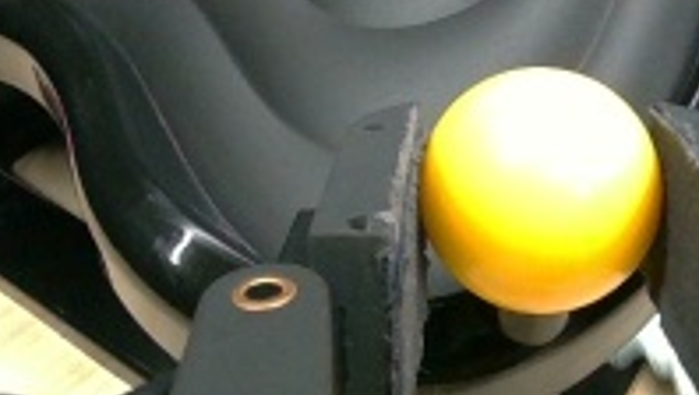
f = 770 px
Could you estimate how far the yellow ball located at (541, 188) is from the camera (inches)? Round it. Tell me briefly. The depth is 3 inches.
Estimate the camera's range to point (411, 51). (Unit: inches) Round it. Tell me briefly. Roughly 6 inches.
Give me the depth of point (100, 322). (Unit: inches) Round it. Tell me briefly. Around 10 inches.
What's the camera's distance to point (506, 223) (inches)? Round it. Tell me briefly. 3 inches or so.
